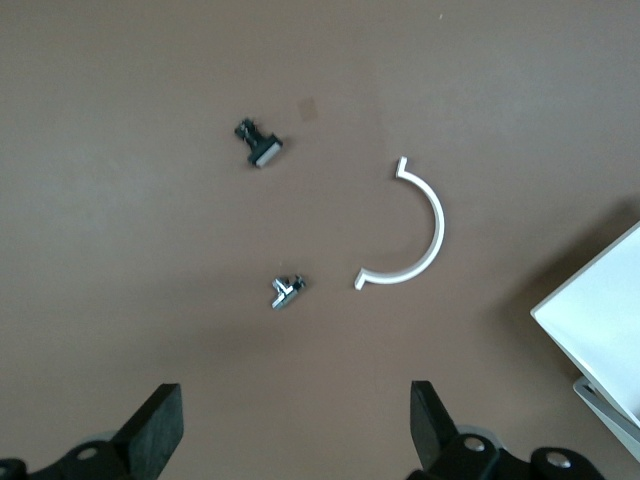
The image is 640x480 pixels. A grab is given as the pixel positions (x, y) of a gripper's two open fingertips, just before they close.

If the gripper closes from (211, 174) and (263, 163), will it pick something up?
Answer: No

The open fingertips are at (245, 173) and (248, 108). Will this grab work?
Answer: Yes

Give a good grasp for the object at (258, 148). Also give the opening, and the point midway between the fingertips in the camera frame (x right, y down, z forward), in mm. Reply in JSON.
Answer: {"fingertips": [[243, 160], [277, 129]], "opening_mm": 65, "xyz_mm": [-88, -139, 544]}

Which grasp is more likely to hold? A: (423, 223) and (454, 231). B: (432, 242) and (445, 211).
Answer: A

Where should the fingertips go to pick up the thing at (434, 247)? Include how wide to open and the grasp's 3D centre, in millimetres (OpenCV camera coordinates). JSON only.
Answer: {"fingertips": [[423, 239], [447, 247]], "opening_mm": 36, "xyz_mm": [161, -1, 554]}

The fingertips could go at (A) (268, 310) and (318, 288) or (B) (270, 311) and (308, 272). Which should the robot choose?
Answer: B

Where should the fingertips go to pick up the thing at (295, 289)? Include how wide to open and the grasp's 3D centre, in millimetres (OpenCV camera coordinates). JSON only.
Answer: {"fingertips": [[264, 304], [313, 279]], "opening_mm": 84, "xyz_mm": [-51, 71, 576]}

